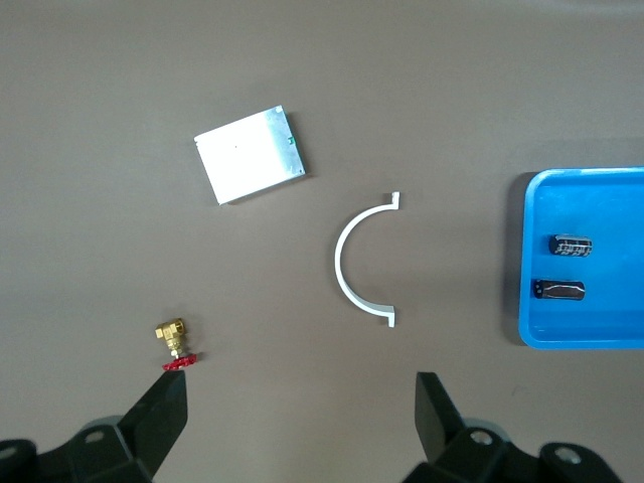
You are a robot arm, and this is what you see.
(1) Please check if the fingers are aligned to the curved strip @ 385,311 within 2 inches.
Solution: no
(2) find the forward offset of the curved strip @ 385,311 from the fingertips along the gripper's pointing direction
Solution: 41.0 centimeters
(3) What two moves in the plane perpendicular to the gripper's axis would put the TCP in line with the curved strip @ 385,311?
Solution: 9.9 centimeters to the right / 7.1 centimeters down
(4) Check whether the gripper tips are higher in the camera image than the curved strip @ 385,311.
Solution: no
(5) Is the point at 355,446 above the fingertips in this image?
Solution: no
